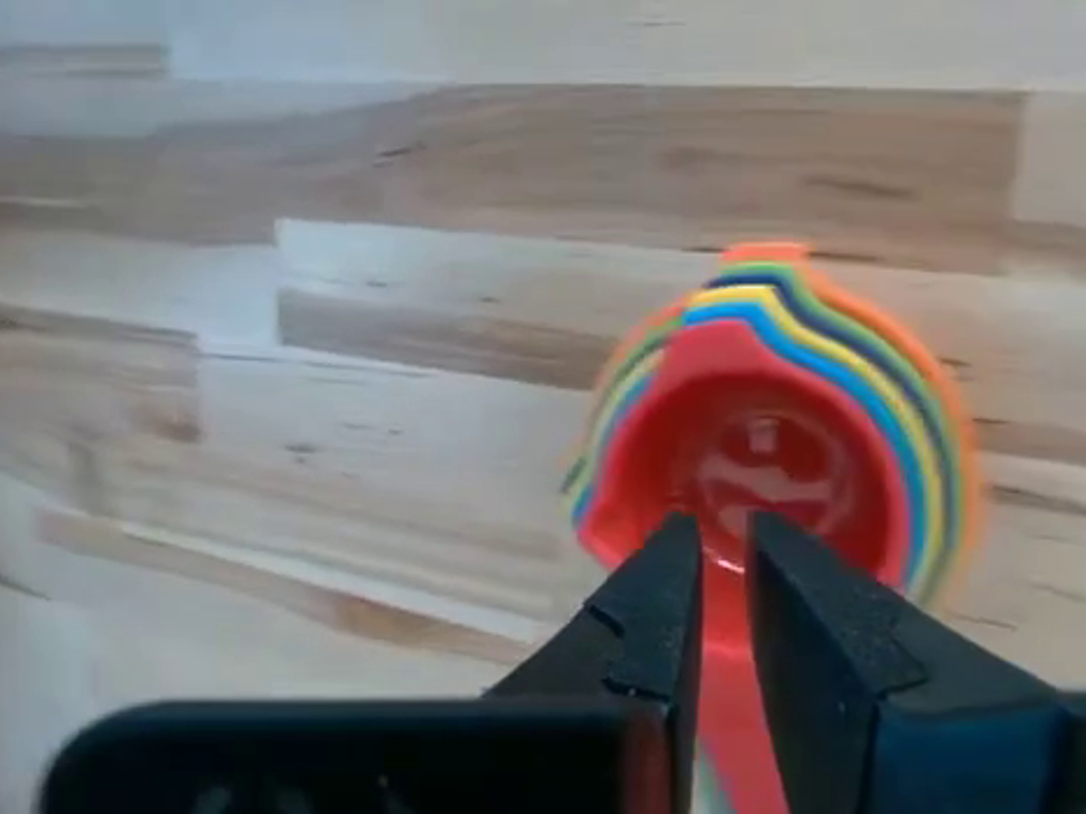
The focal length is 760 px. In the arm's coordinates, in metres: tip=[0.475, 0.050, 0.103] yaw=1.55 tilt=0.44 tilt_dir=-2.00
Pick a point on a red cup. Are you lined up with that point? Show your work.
Red cup: at (756, 480)
Spot straight below the gripper: (799, 468)
Gap right in the picture ≈ -0.009 m
Gap up in the picture ≈ -0.003 m
Picture right, in the arm's axes = (cos(yaw), sin(yaw)) = (cos(1.55), sin(1.55)) = (0.021, 1.000)
Picture up, in the arm's axes = (-sin(yaw), cos(yaw)) = (-1.000, 0.021)
Move = gap right · picture right + gap up · picture up = -0.009 · (0.021, 1.000) + (-0.003) · (-1.000, 0.021) = (0.003, -0.009) m
New position = tip + move = (0.475, 0.050) + (0.003, -0.009) = (0.478, 0.041) m
Length of the move = √(0.003² + (-0.009)²) = 0.009 m
Lined up (within 0.02 m)? 0.009 < 0.02, so yes
